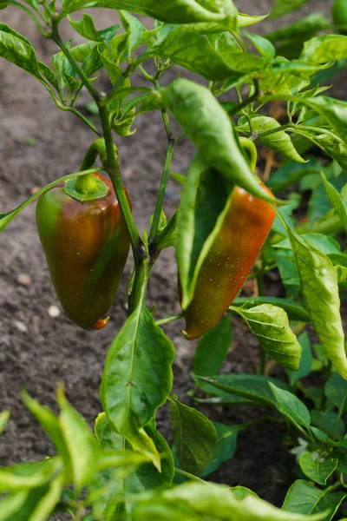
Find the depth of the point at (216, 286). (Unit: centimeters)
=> 63.7
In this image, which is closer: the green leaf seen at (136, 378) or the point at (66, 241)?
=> green leaf seen at (136, 378)
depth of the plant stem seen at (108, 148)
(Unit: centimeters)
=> 60.3
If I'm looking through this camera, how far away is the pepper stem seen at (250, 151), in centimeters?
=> 61.8
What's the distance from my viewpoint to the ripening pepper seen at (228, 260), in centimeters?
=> 62.6
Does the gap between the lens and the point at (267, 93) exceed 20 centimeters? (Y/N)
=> Y
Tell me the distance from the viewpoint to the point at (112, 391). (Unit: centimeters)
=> 57.0
